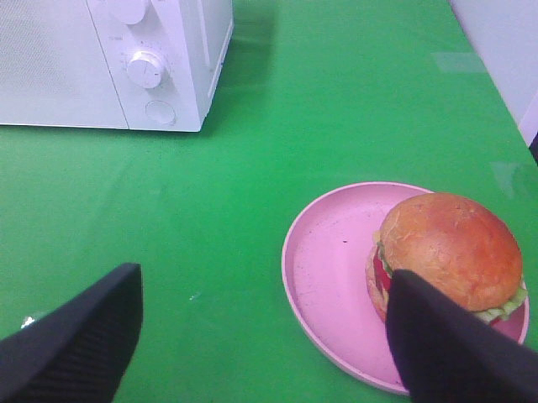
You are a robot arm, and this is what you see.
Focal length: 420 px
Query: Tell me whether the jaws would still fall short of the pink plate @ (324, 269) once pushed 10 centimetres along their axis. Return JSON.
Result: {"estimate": true}
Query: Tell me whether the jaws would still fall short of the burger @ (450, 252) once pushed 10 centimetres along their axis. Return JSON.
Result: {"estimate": true}
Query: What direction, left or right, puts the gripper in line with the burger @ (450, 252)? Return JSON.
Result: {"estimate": "right"}
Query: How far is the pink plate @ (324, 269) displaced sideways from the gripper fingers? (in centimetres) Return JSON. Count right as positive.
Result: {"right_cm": 5.7}
